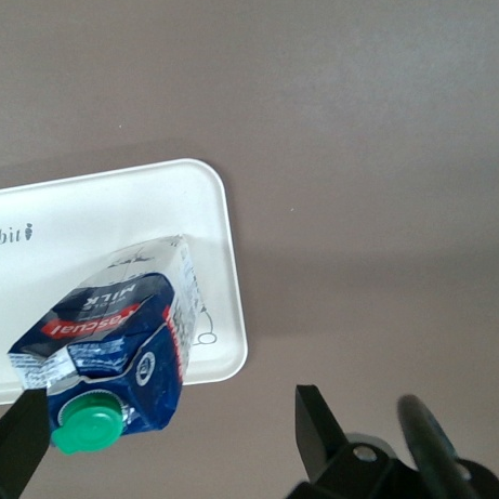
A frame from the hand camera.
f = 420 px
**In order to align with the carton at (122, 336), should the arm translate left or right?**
Left.

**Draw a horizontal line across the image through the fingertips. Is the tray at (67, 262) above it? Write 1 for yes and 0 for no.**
1.

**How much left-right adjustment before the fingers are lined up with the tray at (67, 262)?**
11.3 cm left.

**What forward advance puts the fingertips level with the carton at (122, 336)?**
4.1 cm.

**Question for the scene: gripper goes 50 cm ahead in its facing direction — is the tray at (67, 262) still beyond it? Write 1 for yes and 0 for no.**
0

